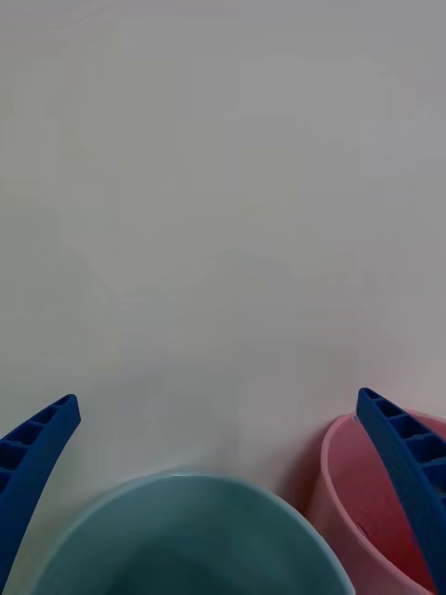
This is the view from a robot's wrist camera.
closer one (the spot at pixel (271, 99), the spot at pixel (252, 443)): The spot at pixel (271, 99).
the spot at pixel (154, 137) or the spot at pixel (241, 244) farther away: The spot at pixel (241, 244).
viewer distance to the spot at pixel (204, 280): 194 mm.
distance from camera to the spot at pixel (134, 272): 175 mm.
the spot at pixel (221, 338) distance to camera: 215 mm.
